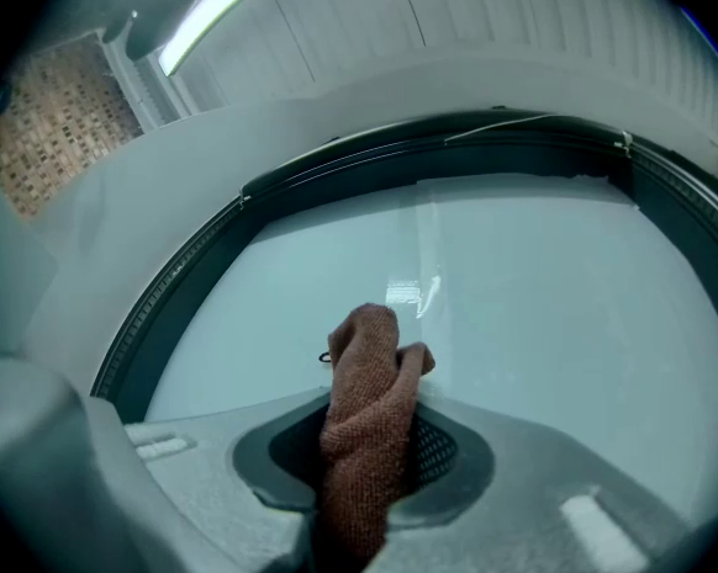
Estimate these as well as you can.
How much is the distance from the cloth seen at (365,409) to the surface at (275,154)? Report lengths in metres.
Around 0.826m
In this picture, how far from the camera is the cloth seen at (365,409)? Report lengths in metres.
Around 0.072m
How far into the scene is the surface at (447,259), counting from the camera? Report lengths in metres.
Around 0.171m
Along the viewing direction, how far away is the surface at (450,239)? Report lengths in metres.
Around 0.188m
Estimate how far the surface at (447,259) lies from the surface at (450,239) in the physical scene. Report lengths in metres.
Around 0.033m
